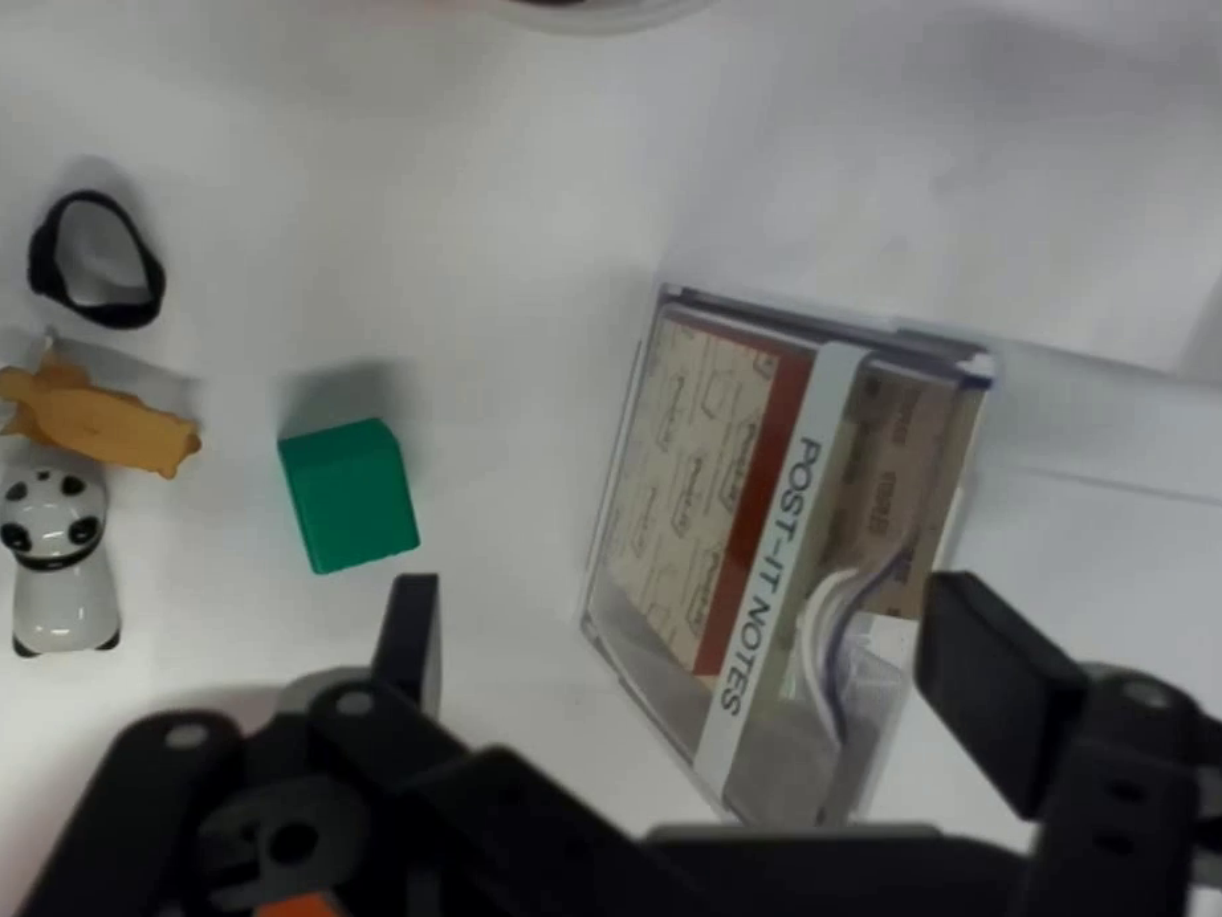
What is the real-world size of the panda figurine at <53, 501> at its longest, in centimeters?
~5.0 centimetres

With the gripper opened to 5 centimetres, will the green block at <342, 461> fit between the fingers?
Yes

